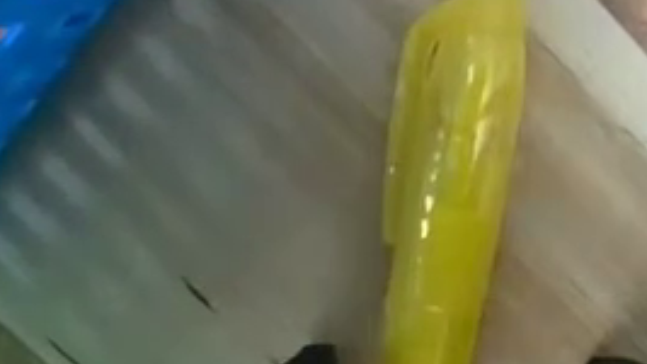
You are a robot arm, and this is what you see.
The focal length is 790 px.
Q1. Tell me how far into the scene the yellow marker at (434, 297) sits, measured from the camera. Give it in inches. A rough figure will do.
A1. 4 inches

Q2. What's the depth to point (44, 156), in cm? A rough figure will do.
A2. 12 centimeters

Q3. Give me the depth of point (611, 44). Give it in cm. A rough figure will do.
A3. 10 centimeters

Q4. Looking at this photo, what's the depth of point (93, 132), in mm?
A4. 113 millimeters

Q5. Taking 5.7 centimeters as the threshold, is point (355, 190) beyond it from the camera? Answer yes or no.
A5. Yes

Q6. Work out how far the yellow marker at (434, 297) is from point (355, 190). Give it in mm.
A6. 19 millimeters

